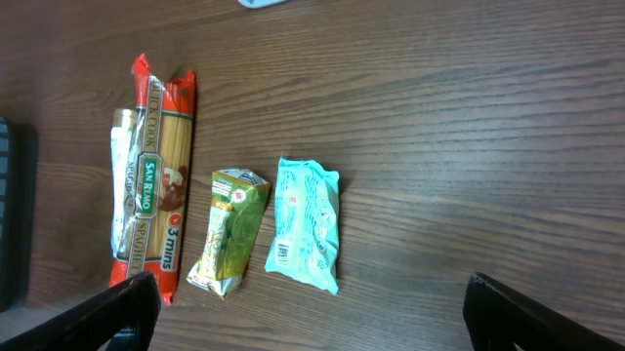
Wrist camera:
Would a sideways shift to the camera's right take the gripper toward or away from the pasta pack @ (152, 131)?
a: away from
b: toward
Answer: a
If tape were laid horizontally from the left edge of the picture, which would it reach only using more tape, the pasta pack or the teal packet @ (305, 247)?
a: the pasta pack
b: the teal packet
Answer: b
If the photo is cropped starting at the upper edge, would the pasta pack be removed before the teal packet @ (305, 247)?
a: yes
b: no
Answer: a
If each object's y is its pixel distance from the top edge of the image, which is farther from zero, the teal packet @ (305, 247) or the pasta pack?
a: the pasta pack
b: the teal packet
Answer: b
